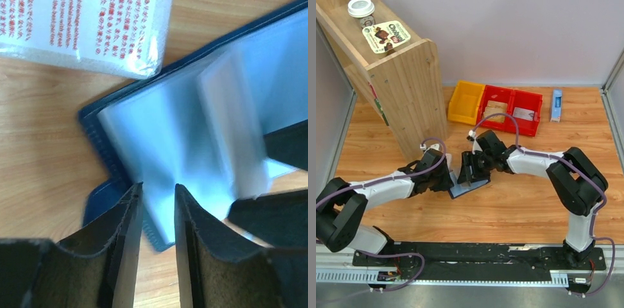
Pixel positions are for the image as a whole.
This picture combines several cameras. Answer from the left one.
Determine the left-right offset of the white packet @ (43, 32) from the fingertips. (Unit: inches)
left 1.4 in

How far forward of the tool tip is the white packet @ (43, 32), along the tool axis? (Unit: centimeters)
0.7 cm

